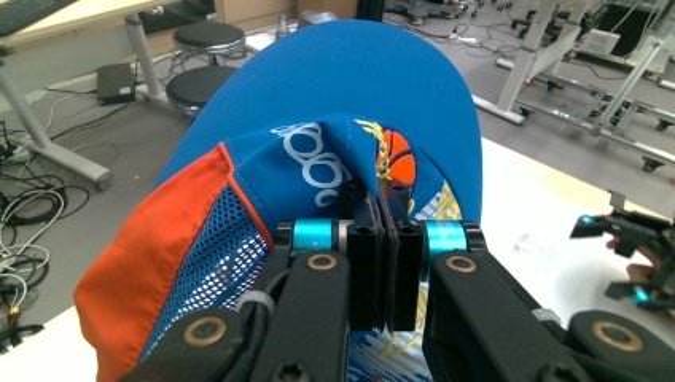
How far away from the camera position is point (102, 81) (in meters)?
1.93

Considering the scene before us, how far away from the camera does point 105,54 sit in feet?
5.17

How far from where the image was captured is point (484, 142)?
0.72m

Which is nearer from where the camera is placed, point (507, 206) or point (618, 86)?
point (507, 206)

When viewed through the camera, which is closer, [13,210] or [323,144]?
[323,144]

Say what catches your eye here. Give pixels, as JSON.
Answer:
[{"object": "cap", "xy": [351, 88]}]

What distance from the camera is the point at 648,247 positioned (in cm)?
39.8

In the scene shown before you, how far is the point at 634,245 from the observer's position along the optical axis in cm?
40.6

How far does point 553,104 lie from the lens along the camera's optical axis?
220.1cm

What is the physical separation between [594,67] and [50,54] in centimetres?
348.4

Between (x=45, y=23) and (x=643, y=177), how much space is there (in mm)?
2514

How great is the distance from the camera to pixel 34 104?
1831mm

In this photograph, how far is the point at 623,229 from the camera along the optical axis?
1.338ft

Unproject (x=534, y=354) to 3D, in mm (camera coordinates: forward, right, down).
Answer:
(50, 28, 24)

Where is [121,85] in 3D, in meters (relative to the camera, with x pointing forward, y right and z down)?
(1.922, -1.210, -0.594)

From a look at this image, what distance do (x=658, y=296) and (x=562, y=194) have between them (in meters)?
0.28

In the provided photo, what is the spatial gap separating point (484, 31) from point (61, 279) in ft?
11.64

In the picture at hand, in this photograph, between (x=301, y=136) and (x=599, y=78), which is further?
(x=599, y=78)
